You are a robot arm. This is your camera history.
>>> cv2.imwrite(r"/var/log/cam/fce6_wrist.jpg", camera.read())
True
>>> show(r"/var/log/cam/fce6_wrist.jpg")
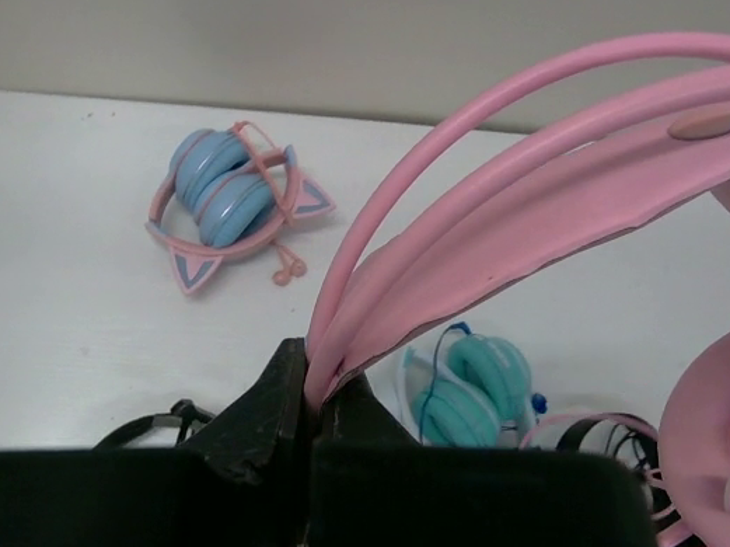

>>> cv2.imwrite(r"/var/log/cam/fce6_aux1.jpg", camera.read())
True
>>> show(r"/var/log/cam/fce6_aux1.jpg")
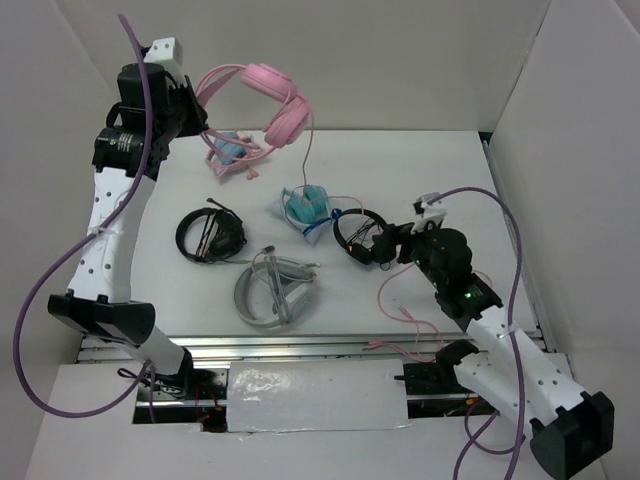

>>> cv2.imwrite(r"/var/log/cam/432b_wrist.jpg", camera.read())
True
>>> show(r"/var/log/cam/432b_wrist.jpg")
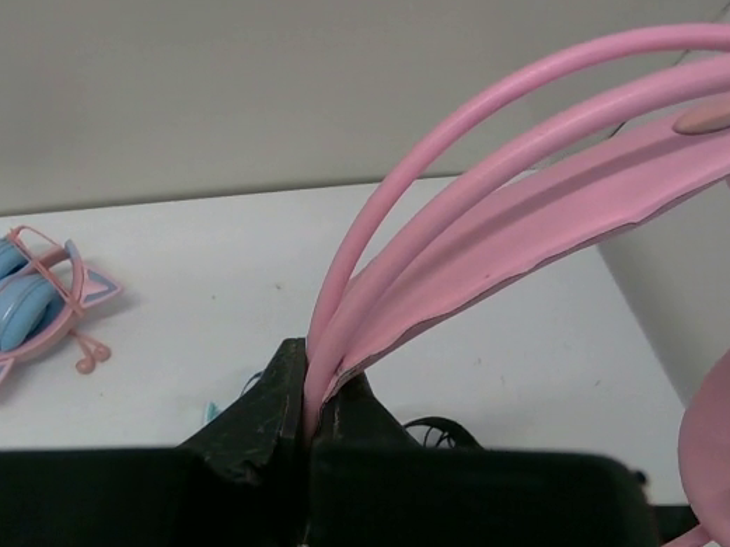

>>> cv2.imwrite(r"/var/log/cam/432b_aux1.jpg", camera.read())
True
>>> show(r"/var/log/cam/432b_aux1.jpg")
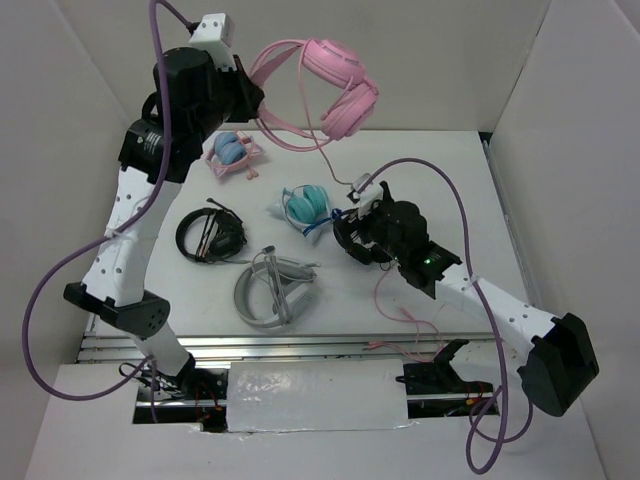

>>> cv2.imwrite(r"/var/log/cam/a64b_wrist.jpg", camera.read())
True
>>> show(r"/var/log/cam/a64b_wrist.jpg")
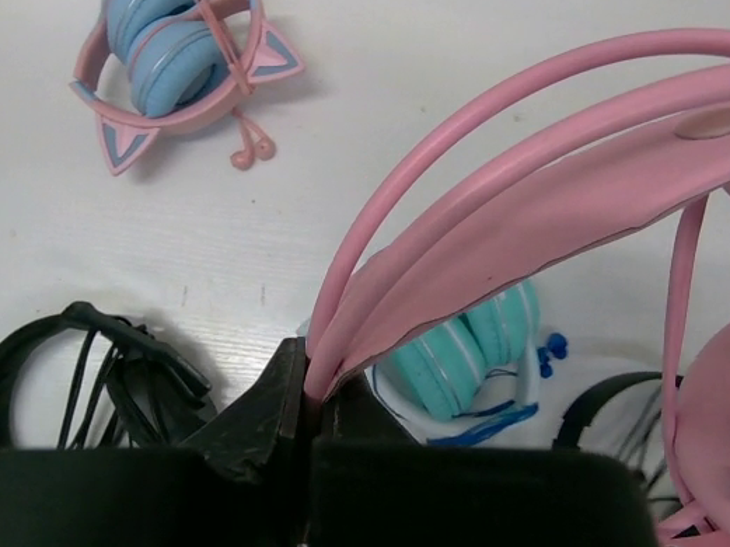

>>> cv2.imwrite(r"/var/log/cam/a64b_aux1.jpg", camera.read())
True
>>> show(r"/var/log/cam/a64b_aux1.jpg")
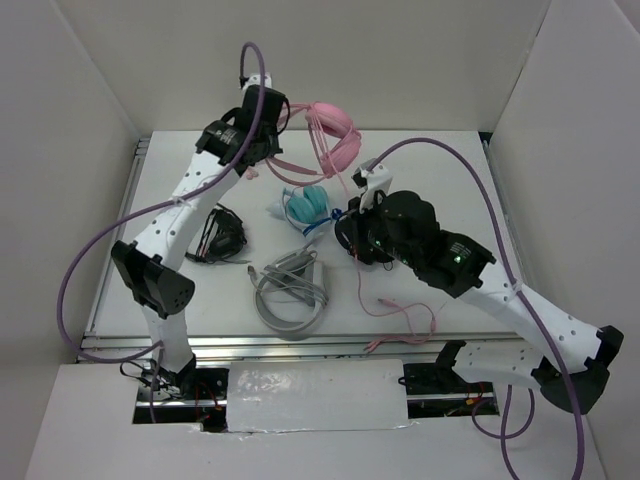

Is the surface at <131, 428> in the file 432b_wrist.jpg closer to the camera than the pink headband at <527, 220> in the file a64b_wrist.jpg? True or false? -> false
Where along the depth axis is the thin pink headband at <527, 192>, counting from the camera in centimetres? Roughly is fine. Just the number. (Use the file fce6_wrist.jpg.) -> 11
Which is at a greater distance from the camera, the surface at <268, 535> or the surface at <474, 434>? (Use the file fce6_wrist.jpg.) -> surface at <474, 434>
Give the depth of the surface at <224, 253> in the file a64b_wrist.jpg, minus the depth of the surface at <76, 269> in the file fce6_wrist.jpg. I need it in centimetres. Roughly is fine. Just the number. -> -8
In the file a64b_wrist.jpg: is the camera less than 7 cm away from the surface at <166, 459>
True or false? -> true
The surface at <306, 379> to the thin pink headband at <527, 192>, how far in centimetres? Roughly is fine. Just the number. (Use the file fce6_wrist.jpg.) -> 6
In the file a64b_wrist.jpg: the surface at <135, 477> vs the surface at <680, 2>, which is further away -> surface at <680, 2>
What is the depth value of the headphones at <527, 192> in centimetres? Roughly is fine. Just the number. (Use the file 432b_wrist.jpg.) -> 10
